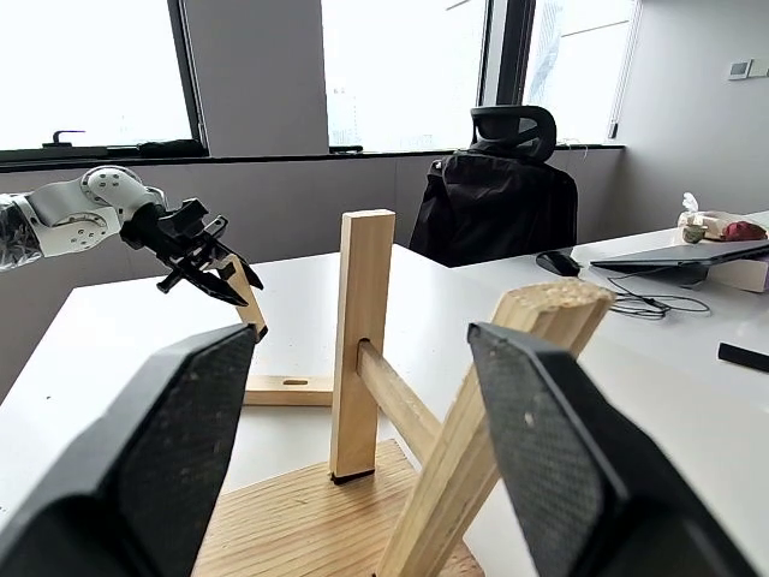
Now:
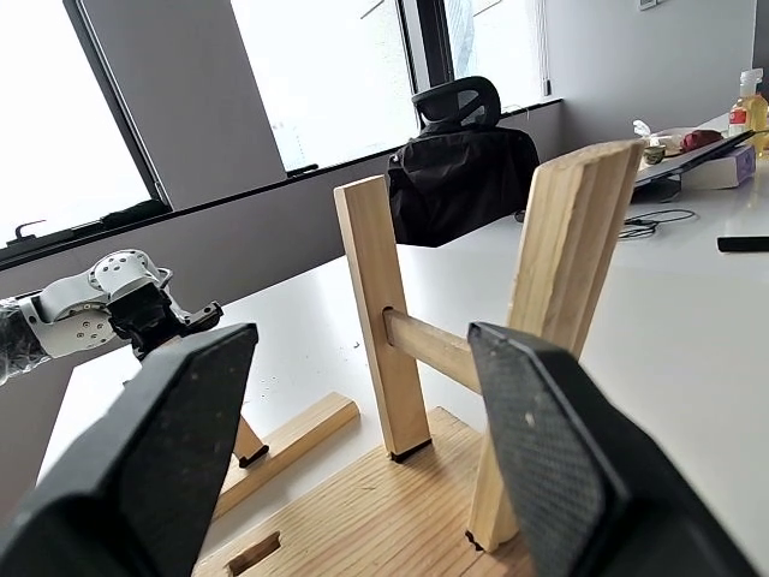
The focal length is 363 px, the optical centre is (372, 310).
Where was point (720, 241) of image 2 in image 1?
[722, 346]
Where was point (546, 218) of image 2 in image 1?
hidden
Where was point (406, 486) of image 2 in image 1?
[335, 510]
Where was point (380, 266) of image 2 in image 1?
[367, 298]
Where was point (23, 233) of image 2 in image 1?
[60, 139]
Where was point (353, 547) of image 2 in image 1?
[267, 555]
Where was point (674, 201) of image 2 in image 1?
[694, 289]
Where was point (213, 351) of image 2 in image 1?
on the gripper
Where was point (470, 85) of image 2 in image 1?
[531, 114]
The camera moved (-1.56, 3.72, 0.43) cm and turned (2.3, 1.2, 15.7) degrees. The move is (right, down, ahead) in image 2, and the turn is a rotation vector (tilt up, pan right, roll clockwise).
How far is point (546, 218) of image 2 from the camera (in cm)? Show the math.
Same point in image 1: hidden, so can't triangulate
Depth by eye ≈ 13.3 cm
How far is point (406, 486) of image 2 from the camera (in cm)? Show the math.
Same point in image 1: (335, 510)
Lens distortion: small
Corrected for the turn = (335, 510) rotated by (-2.3, -1.2, -15.7) degrees = (385, 533)
Parallax in y = 533 − 486 = 47 px
Pixels from centre = 533 − 310 = 223 px
Depth = (focal length × move down − pixels from centre × move ahead) / parallax = (363 × 3.72 − 223 × 0.43) / 47 = (1350.36 − 95.89) / 47 = 1254.47 / 47 = 26.7 cm
